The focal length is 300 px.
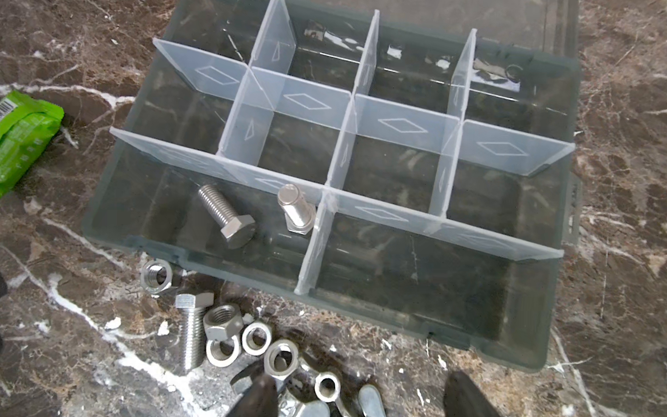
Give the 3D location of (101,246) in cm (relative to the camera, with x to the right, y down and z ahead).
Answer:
(-18.3, 2.9, 25.7)

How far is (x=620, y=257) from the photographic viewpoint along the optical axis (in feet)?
0.683

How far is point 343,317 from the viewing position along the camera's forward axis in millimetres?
222

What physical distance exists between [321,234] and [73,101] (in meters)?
0.261

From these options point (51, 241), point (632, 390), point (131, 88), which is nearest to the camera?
point (632, 390)

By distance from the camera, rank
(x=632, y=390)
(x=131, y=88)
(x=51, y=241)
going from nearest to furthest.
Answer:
(x=632, y=390)
(x=51, y=241)
(x=131, y=88)

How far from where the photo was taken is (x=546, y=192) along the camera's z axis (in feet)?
0.646

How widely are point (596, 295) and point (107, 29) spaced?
0.470 meters

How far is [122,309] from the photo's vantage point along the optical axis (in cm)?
24.3

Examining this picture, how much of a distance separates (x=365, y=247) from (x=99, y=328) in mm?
209

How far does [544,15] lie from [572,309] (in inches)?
9.52

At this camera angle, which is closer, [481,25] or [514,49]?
[514,49]

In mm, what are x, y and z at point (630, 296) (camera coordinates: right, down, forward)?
(223, 61, 201)

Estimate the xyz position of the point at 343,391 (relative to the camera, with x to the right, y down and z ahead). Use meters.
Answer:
(0.007, 0.119, 0.205)

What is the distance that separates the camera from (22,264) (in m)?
0.261

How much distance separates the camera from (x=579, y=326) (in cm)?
20.1

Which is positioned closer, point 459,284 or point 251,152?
point 459,284

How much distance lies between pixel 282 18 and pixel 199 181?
13.5cm

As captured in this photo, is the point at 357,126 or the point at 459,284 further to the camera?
the point at 357,126

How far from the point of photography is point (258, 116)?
9.37 inches

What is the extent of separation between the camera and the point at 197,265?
0.193m

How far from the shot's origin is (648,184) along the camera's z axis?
8.57 inches

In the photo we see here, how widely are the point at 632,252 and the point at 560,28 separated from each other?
0.191 m
